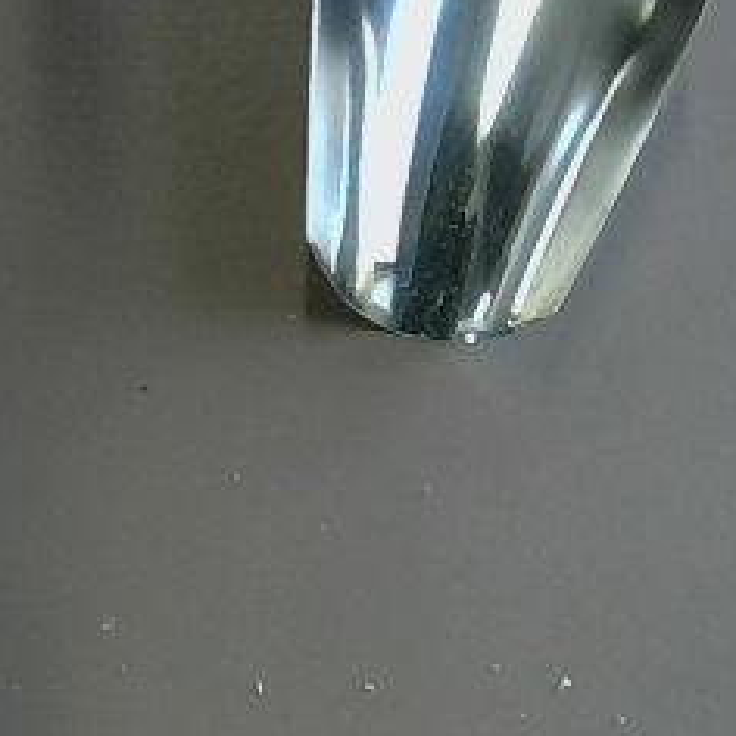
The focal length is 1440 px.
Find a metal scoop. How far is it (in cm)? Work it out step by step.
Pixel: (509, 42)
Edge pixels: (310, 60), (678, 69)
Apparent span = √((678 - 310)² + (69 - 60)²) = 368 px
Real span ≈ 9.1 cm
Distance from the camera = focal length · real span / apparent span = 1440 · 9.1 / 368 = 35.6 cm
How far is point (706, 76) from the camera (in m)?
0.384
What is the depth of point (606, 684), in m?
0.381
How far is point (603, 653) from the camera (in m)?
0.381
